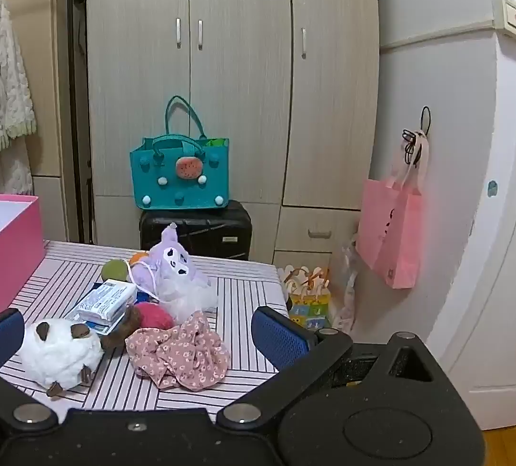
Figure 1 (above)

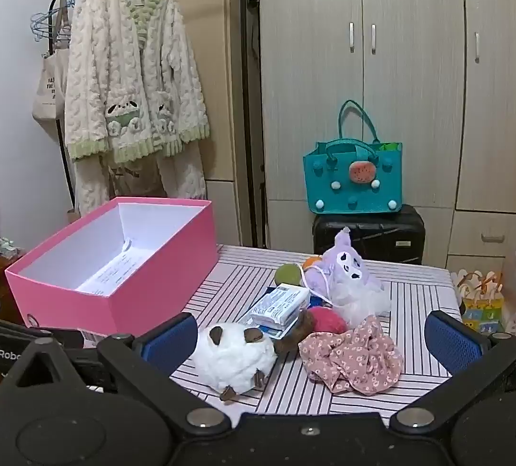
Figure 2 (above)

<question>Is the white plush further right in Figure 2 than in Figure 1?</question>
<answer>yes</answer>
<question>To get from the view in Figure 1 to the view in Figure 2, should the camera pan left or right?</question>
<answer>left</answer>
